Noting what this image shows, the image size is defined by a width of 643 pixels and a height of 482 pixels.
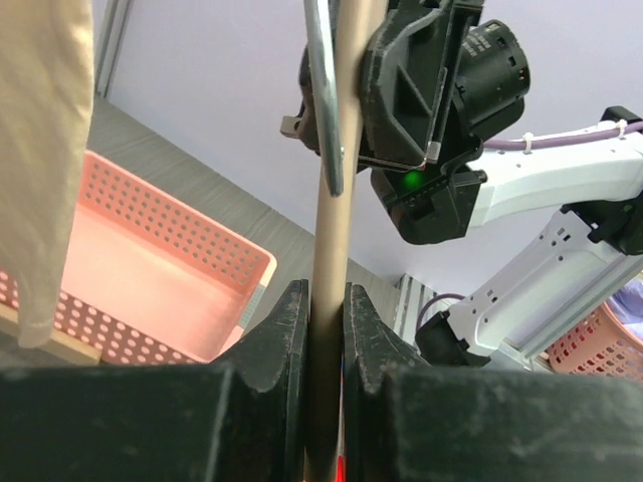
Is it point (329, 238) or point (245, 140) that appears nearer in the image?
point (329, 238)

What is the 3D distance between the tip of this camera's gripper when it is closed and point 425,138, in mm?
89

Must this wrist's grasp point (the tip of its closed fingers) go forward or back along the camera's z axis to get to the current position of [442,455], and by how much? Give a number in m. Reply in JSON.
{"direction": "back", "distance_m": 0.118}

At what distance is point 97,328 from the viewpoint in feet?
1.37

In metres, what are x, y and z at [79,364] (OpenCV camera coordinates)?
(-0.241, 0.123, 0.432)

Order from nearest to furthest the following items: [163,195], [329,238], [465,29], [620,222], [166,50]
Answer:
1. [329,238]
2. [465,29]
3. [620,222]
4. [163,195]
5. [166,50]

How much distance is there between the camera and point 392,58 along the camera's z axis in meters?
0.14

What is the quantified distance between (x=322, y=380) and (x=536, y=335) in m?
0.87

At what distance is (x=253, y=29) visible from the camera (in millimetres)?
760

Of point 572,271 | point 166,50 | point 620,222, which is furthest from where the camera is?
point 166,50

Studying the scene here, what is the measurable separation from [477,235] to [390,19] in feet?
2.37

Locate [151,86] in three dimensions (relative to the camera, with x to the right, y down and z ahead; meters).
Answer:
(-0.335, -0.303, 0.856)

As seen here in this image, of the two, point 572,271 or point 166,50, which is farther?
point 166,50

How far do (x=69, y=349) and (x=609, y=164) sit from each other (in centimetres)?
52.3

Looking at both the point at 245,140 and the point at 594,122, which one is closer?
the point at 594,122

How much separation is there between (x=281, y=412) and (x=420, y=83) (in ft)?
0.53

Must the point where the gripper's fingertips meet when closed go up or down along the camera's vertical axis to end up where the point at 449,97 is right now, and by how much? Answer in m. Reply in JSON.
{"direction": "up", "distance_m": 0.090}

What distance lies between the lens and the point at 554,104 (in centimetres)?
67.1

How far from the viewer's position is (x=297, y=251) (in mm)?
774

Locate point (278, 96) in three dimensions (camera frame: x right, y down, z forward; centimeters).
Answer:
(-7.8, -26.4, 79.7)

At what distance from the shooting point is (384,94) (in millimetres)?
142

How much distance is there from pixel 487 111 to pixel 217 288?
43.6cm

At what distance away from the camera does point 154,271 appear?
22.61 inches

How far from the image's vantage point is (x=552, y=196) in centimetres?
37.3

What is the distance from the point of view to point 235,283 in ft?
2.01

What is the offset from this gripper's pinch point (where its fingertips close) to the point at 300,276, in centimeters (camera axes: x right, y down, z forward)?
(-3.4, 4.1, 57.6)
